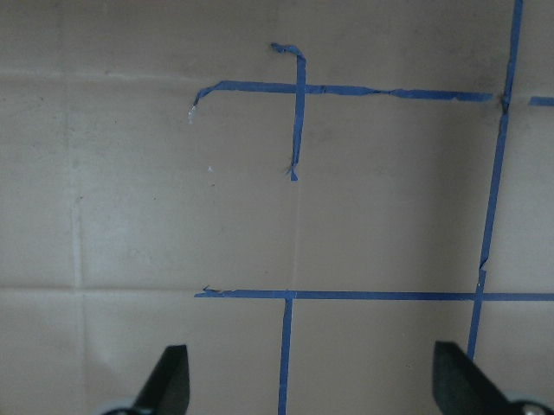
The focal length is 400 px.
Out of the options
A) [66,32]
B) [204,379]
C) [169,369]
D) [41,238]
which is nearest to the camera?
[169,369]

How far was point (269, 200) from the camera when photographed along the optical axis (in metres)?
0.469

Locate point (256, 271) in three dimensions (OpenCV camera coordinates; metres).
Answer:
(-0.027, 0.078, 0.485)

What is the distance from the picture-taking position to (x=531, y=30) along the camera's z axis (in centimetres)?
44.9

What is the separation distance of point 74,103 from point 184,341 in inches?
11.96

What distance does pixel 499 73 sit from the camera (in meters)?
0.456

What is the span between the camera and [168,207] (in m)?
0.464

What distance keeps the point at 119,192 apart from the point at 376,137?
0.301m

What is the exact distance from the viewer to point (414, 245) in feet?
1.611

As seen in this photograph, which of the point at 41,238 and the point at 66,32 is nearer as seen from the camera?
the point at 66,32

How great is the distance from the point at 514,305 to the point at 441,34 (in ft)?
1.145

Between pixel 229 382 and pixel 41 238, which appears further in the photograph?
pixel 229 382

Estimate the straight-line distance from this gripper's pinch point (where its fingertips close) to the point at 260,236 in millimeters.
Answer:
319

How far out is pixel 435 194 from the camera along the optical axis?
480 millimetres

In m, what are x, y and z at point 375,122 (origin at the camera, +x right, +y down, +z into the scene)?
(0.110, -0.097, 0.459)

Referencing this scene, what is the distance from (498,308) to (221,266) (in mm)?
357

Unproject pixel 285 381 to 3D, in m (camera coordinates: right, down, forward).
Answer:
(0.008, 0.224, 0.517)

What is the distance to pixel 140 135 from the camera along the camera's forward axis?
1.464 ft

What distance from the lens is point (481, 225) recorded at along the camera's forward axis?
49.1cm

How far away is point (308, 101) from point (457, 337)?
0.355 metres

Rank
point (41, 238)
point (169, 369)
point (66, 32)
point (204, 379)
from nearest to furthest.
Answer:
1. point (169, 369)
2. point (66, 32)
3. point (41, 238)
4. point (204, 379)

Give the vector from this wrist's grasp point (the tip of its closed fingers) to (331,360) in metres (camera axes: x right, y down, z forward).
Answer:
(0.056, 0.139, 0.355)

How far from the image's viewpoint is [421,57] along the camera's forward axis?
0.447m

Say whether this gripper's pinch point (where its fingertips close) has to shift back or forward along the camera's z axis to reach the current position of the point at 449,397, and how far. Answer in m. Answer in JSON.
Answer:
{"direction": "back", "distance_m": 0.029}

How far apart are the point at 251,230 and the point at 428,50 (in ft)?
0.934

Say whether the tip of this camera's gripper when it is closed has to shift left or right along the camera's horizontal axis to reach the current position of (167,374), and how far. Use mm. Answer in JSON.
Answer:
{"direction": "left", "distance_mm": 46}

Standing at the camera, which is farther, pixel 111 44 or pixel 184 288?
pixel 184 288
